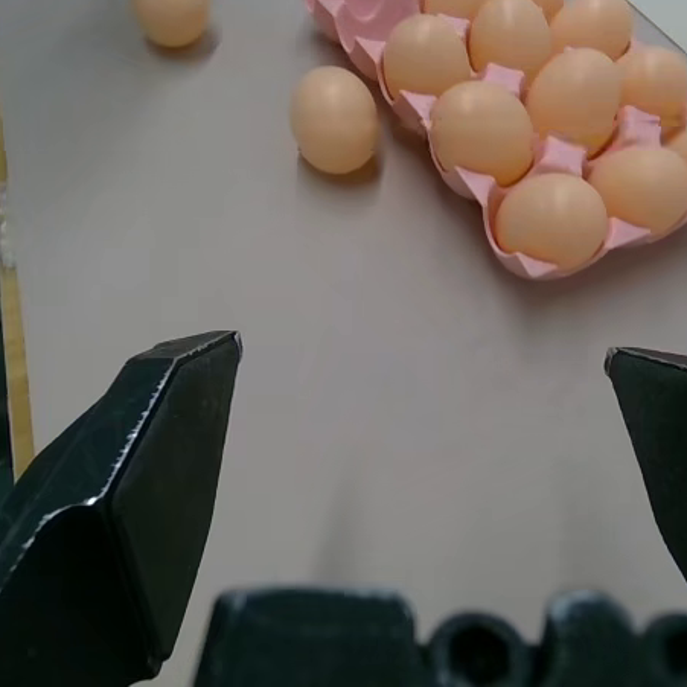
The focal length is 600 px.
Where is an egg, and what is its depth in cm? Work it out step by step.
Location: (334, 107)
Edge pixels: (334, 67), (334, 174)
Size in the image = 174 − 67 = 107 px
Actual size ≈ 4.5 cm
Distance = focal length × actual size ÷ size in the image = 600 × 4.5 ÷ 107 = 25.2 cm
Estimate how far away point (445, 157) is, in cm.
24.2
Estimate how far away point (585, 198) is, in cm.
21.6
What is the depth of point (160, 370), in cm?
7.2
